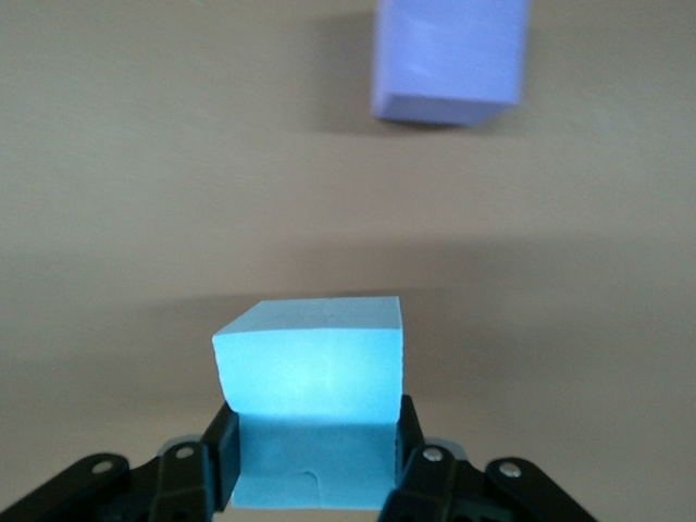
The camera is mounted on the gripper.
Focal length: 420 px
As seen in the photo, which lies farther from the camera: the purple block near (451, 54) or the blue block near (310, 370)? purple block
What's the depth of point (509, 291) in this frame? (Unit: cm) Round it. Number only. 27
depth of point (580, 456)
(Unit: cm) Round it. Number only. 29
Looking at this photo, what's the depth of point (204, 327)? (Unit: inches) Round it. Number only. 10
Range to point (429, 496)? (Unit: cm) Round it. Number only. 9
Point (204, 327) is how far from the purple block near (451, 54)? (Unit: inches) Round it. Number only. 8
